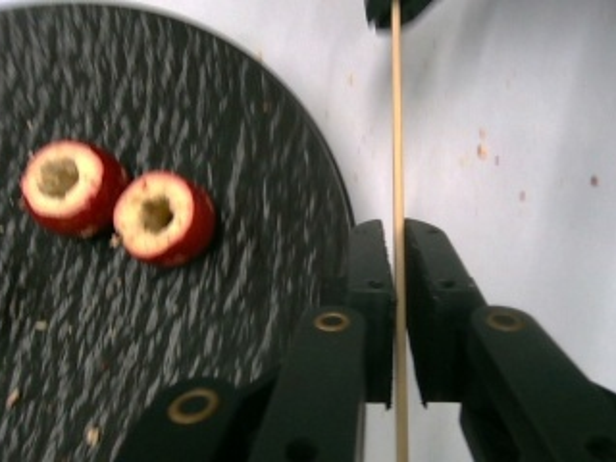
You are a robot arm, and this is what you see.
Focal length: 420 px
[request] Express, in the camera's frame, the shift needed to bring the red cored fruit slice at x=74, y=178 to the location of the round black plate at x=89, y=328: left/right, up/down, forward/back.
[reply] 0.5 centimeters to the right, 4.9 centimeters down and 0.0 centimeters forward.
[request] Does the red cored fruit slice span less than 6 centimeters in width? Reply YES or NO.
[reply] YES.
